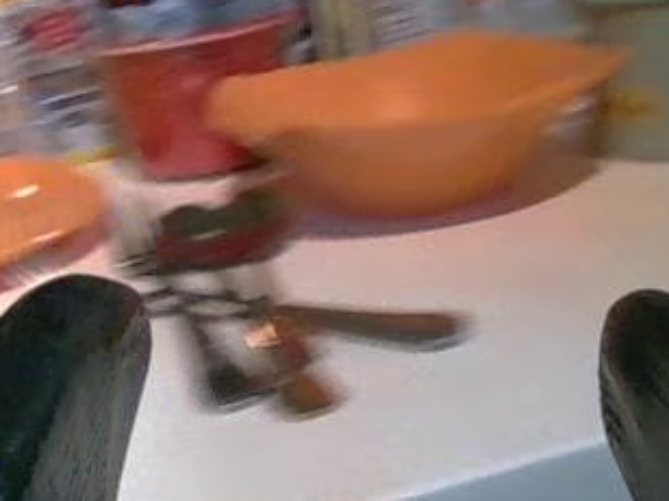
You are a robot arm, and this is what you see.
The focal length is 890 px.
I want to know how far the surface at x=46, y=178 is from the camera. Report lengths in mm. Digits only.

528

is the surface at x=531, y=473 nearer to camera compared to the surface at x=48, y=224

Yes

Determine whether the surface at x=46, y=324 is positioned at a distance of less than 200 millimeters from the camera.

Yes

